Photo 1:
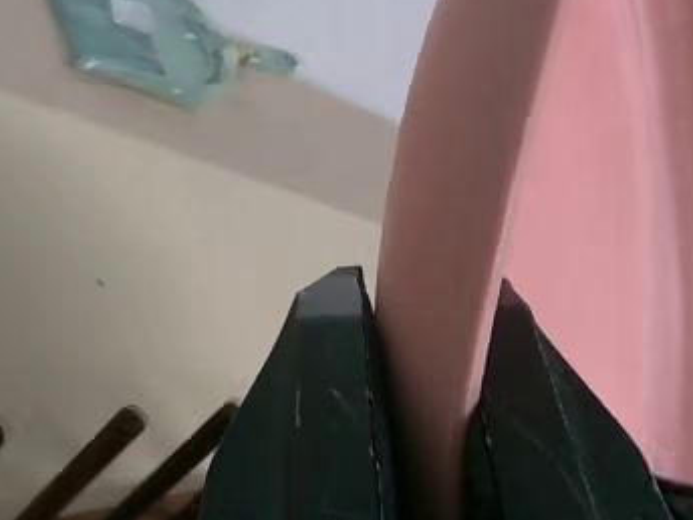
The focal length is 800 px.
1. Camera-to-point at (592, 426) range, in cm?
Around 6.6 centimetres.
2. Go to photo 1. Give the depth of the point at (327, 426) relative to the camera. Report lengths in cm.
Around 6.5 centimetres.
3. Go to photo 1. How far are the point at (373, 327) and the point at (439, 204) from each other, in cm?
Around 1.4 centimetres.
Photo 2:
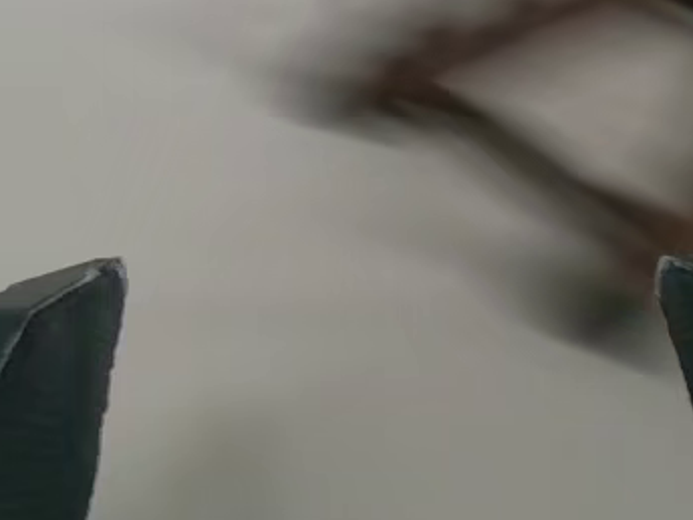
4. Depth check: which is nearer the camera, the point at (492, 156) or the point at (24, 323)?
The point at (24, 323).
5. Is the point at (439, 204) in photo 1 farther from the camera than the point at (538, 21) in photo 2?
No.
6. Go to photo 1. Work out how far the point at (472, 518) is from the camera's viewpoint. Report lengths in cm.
Around 6.5 centimetres.
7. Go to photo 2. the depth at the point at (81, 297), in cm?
Around 8.6 centimetres.
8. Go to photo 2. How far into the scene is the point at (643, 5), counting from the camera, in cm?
Around 30.4 centimetres.
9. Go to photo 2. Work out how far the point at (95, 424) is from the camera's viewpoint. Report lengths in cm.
Around 9.0 centimetres.
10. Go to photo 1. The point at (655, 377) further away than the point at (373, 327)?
Yes.
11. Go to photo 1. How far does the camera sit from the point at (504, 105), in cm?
Around 6.8 centimetres.
